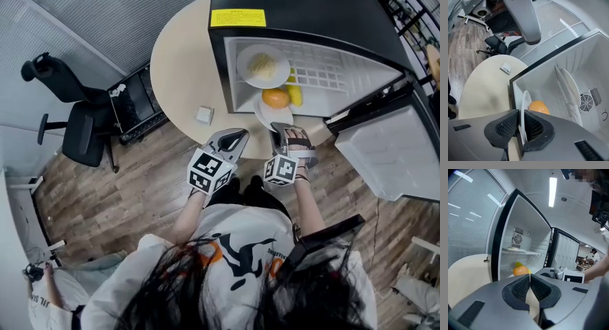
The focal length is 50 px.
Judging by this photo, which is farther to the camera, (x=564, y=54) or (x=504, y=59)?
(x=504, y=59)

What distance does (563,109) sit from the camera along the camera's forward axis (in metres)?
0.258

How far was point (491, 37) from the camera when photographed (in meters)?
0.794

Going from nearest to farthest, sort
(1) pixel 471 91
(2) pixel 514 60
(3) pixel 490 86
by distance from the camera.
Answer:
(1) pixel 471 91
(3) pixel 490 86
(2) pixel 514 60

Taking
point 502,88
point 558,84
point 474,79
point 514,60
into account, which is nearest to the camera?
point 474,79

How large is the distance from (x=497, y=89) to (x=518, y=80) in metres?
0.092

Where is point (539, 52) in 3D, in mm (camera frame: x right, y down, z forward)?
(255, -603, 1149)

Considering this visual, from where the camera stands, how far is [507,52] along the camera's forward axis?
99.0cm

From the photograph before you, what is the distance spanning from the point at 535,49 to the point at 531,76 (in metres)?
1.183

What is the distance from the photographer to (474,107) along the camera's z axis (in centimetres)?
9.7

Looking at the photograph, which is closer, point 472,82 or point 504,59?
point 472,82

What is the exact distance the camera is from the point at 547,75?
0.227 meters

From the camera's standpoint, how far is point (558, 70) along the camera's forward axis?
0.594ft

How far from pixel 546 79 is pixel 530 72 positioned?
0.319 ft

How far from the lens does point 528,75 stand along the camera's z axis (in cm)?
20.1

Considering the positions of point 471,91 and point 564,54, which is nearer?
point 471,91

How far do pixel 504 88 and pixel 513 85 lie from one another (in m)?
0.049

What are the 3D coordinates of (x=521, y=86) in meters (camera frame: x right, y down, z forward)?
(-0.030, 0.029, 0.237)

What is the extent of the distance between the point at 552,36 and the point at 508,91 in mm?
1406

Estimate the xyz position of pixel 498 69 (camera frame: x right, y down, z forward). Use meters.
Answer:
(-0.148, -0.059, 0.253)

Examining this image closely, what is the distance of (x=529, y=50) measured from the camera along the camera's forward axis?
1218mm

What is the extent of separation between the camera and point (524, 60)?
1.291 meters

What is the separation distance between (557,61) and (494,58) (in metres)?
0.300
